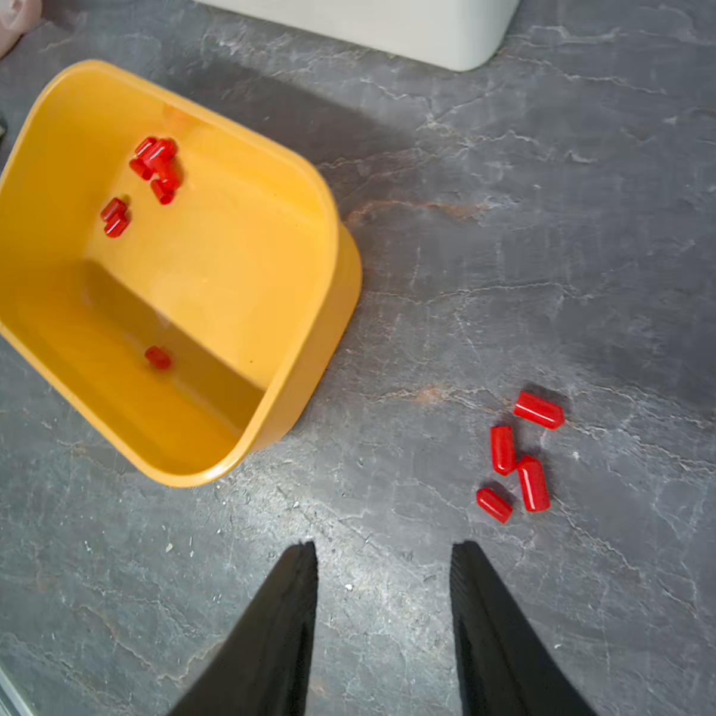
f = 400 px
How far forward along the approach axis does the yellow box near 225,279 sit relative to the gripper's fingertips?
199mm

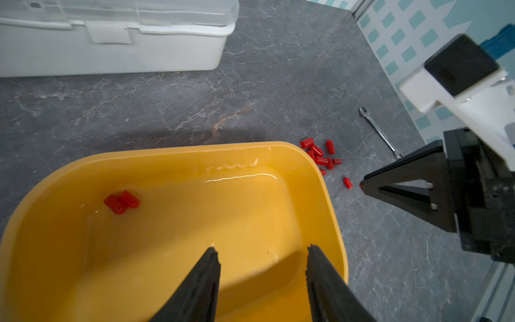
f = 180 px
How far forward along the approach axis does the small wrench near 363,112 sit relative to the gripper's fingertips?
328mm

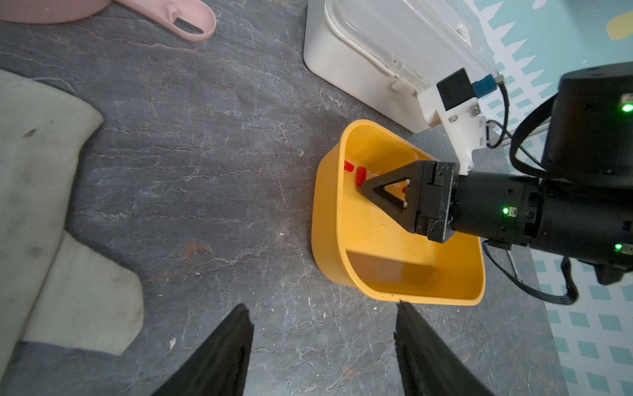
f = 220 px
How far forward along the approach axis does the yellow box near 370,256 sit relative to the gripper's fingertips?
143mm

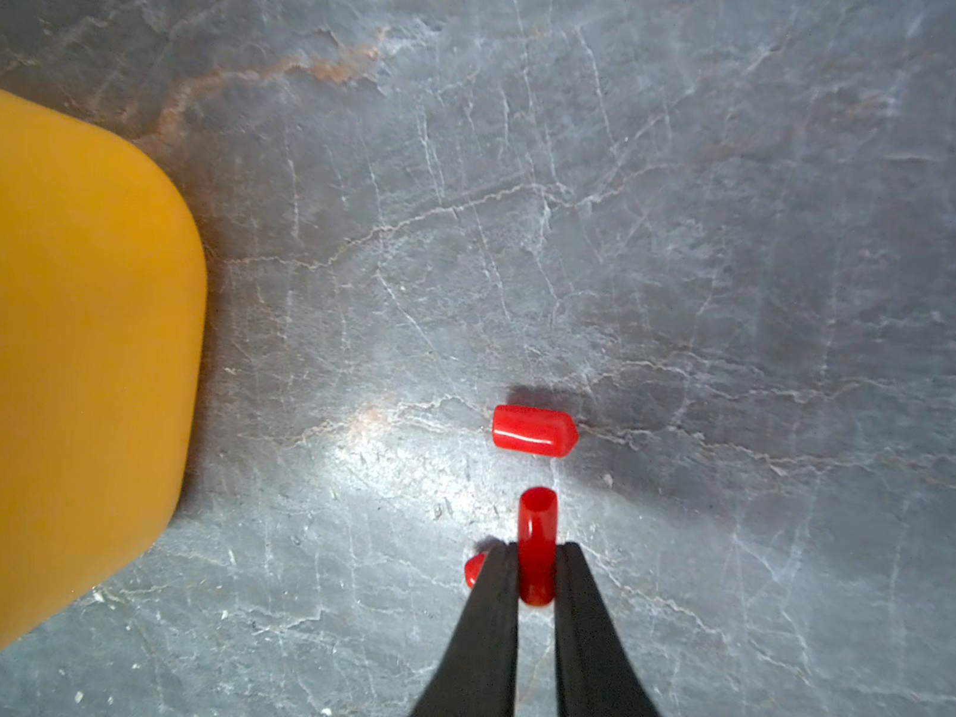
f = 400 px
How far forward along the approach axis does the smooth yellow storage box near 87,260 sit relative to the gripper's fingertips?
29mm

